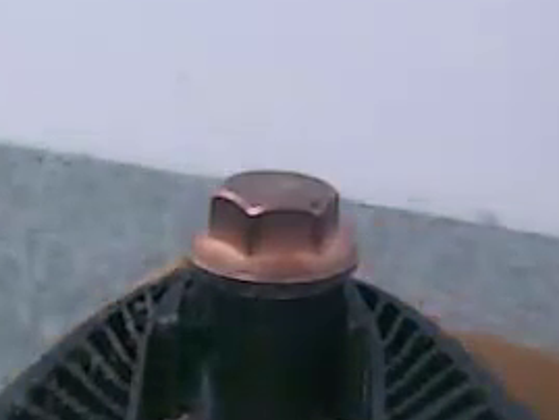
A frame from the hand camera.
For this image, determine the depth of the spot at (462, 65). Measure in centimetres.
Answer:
40.0 cm
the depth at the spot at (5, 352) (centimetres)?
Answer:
34.0 cm
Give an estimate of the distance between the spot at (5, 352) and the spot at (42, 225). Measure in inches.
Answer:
3.3 in
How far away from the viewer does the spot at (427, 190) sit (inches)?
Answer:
17.2 in
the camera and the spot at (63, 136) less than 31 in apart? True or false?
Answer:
true
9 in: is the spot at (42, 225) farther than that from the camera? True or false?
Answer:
true
